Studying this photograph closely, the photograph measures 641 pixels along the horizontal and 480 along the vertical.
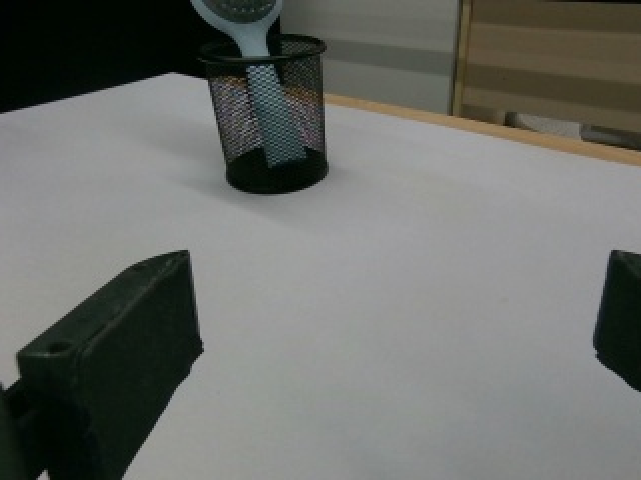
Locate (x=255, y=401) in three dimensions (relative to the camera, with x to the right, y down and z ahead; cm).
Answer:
(-2.6, 6.6, 18.0)

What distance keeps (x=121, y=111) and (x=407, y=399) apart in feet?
1.64

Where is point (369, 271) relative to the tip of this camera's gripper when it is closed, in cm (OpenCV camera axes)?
(1.0, 1.1, 13.5)

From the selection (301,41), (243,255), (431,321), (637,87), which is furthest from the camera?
(637,87)

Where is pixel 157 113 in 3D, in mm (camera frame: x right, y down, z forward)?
(-187, -147, 518)

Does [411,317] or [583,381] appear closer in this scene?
[583,381]

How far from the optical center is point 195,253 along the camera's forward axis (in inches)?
10.75

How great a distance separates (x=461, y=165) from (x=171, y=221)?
23.2 centimetres

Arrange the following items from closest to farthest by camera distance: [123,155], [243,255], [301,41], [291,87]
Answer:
[243,255] < [291,87] < [301,41] < [123,155]

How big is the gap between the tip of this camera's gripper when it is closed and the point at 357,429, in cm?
8.5

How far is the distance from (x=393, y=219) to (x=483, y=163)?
12.3 centimetres

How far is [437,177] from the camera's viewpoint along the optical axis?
34.3 centimetres

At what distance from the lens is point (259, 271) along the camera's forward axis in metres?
0.25

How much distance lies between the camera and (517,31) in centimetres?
125.5

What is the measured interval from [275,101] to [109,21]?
1054mm

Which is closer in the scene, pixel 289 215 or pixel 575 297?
pixel 575 297

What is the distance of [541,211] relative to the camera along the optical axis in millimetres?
288

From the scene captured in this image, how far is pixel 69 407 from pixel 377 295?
18.1 centimetres

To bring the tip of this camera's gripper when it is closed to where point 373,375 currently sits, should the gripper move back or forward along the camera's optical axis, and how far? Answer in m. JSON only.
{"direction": "forward", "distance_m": 0.074}

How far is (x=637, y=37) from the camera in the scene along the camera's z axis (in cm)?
107.5

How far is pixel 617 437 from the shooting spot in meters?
0.15

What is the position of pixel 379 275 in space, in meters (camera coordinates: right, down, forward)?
(0.034, 0.020, 0.242)

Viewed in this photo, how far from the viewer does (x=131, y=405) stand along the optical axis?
2.71 inches

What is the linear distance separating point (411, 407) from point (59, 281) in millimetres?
207

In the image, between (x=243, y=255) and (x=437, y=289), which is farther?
(x=243, y=255)

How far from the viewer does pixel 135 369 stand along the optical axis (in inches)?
2.75

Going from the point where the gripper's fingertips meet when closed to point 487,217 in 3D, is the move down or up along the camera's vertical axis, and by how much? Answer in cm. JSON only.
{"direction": "up", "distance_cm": 2.2}
